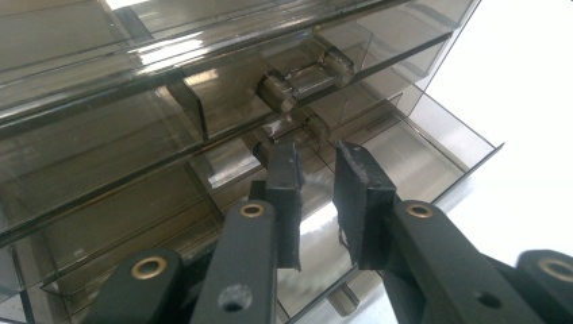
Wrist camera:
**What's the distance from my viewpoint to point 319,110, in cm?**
approx. 12.8 centimetres

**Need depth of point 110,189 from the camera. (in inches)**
approx. 3.4 inches

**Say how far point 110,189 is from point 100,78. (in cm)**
approx. 3.6 centimetres

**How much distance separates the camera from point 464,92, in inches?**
approx. 9.5 inches

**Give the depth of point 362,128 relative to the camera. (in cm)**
approx. 19.9 centimetres

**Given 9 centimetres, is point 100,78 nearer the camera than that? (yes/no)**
yes

